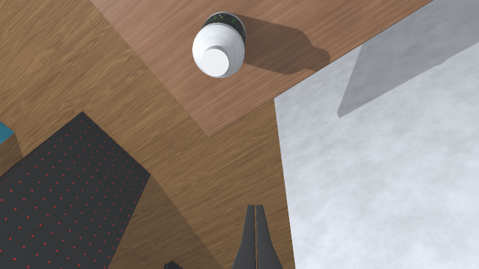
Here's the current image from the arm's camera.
Question: Determine whether the gripper is lined up with the bottle to a tolerance of 2.1 cm. Answer yes or no.
Answer: no

Question: Compute the distance along the gripper's forward axis from the finger tips to the bottle. In centimeters, please. No need to be exact. Leave out the unit.
Answer: 23

Question: The spot at (229, 12): how far in front of the fingers, along the direction the hand points in centimeters? No need to be exact. Leave out the unit.
Answer: 34

